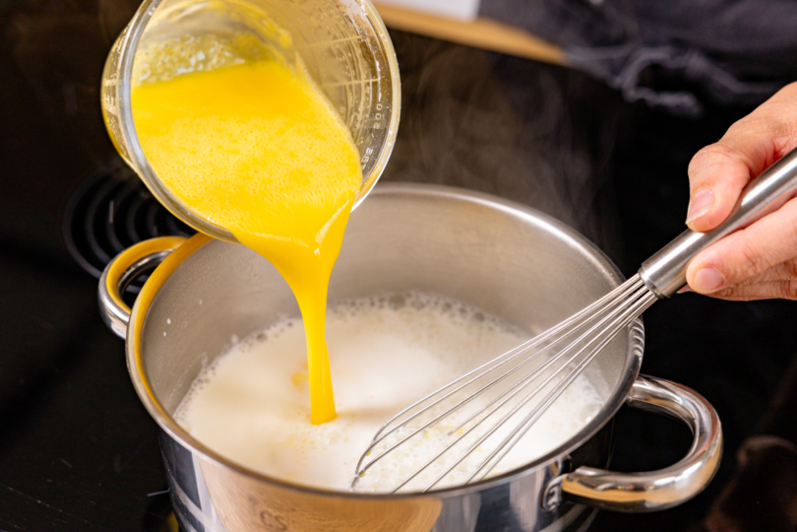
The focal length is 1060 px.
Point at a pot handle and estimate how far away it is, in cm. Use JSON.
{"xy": [659, 480], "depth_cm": 36.8}
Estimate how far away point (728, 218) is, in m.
0.40
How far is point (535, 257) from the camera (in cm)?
51.6
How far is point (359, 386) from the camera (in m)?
0.52
